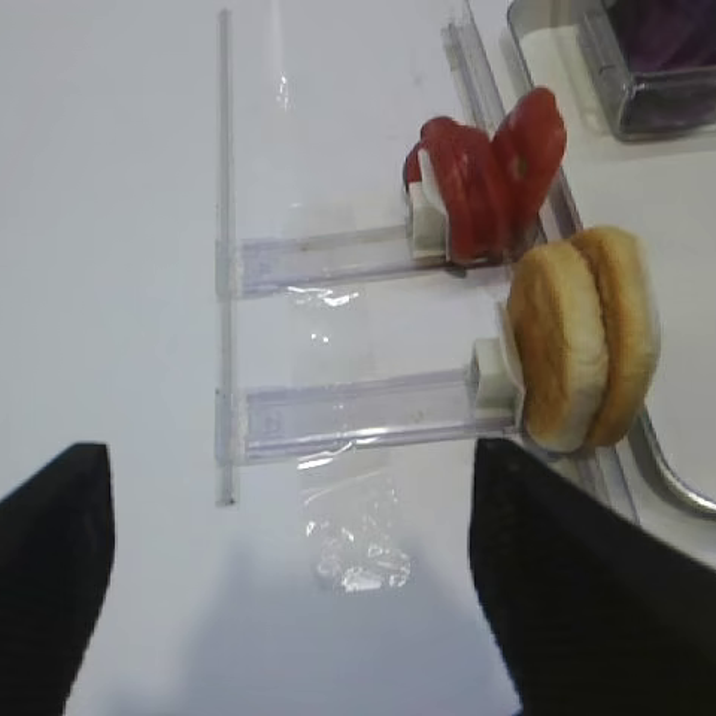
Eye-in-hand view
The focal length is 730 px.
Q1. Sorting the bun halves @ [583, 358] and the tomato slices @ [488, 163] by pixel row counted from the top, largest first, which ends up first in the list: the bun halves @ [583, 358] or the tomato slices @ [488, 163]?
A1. the bun halves

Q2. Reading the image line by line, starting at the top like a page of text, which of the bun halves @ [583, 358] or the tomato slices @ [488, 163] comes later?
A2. the bun halves

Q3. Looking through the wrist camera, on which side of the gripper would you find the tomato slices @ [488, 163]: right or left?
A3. right

